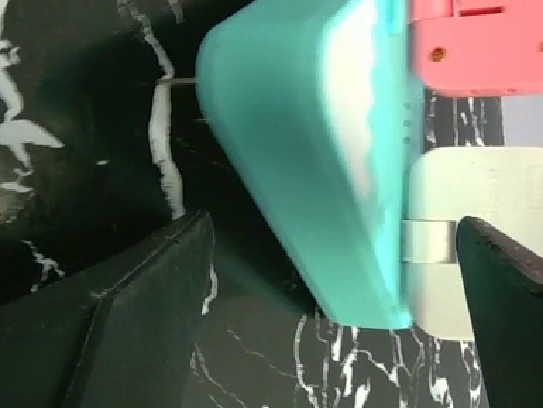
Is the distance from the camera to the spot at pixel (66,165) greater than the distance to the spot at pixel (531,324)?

Yes

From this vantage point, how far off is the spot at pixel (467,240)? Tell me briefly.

Depth: 13.5 cm.

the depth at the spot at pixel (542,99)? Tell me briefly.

About 43.7 cm from the camera.

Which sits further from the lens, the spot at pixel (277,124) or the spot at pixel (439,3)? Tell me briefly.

It's the spot at pixel (439,3).

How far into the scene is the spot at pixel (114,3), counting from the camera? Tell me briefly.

Roughly 13.6 cm from the viewpoint.

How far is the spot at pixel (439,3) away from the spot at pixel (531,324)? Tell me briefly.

That's roughly 12.7 cm.

